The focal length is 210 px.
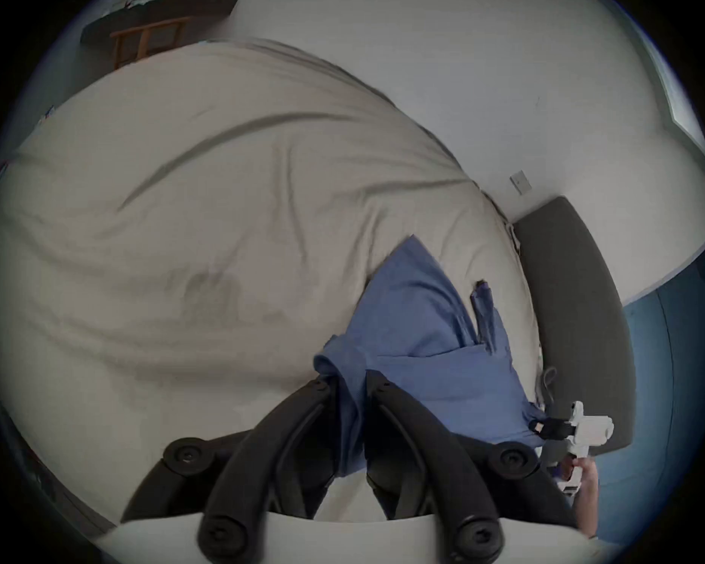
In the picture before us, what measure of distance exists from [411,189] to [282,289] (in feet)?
1.32

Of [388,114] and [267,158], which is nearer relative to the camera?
[267,158]

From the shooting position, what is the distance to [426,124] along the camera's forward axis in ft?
2.95

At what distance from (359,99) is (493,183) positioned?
98.0 cm

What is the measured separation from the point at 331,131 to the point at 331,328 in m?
0.41

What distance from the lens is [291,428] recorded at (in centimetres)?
6.1

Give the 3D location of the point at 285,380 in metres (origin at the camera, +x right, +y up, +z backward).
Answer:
(-0.061, -0.091, -0.177)

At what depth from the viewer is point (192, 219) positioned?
0.581 ft

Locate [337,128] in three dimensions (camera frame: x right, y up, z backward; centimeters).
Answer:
(-3.3, 34.9, -40.5)

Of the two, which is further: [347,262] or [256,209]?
[347,262]

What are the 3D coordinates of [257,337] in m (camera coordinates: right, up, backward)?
(-0.086, -0.050, -0.179)

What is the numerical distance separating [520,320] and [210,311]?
0.92 metres

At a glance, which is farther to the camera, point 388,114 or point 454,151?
point 454,151

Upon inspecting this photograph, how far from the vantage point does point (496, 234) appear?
84.2 centimetres

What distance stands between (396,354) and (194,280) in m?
0.23

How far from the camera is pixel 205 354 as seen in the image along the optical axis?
0.15m

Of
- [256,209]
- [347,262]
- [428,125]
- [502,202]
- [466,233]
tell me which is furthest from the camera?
[502,202]

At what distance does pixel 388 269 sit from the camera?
304 mm

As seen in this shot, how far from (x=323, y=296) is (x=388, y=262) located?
12.1 cm

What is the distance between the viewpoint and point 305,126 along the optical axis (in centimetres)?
34.3

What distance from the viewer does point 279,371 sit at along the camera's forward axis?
0.18 meters

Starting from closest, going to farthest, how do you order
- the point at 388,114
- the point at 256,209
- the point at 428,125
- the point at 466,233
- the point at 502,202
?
the point at 256,209, the point at 466,233, the point at 388,114, the point at 428,125, the point at 502,202

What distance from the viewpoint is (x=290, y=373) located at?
0.18 m
